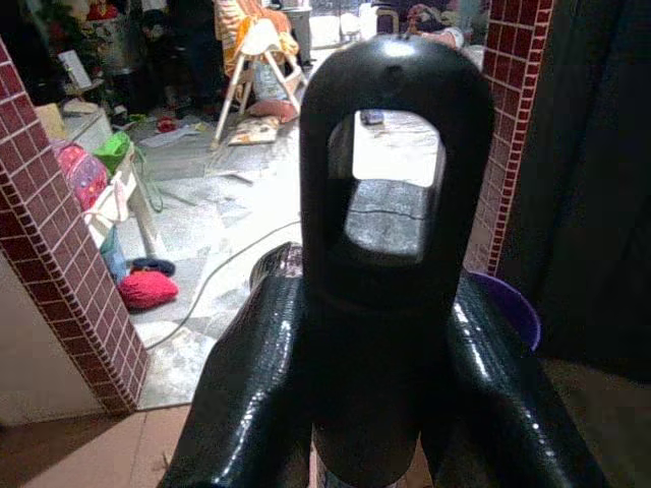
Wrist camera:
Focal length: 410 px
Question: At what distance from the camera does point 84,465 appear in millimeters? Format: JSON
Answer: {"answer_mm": 897}

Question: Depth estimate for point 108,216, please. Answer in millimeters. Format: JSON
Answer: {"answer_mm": 1078}

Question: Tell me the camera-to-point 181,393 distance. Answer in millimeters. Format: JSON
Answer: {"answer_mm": 1027}

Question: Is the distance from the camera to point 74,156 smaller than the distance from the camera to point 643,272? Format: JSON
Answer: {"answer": false}

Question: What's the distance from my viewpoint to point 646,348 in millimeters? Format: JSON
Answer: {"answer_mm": 888}

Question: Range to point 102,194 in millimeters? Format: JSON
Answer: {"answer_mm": 1070}

